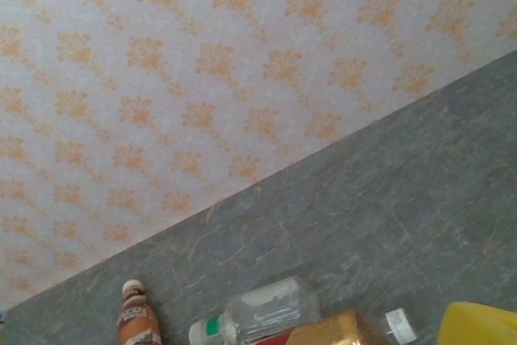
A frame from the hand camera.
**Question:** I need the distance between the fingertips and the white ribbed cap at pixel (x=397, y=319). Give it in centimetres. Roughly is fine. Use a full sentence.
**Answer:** The distance separating the white ribbed cap at pixel (x=397, y=319) from the fingertips is 38 cm.

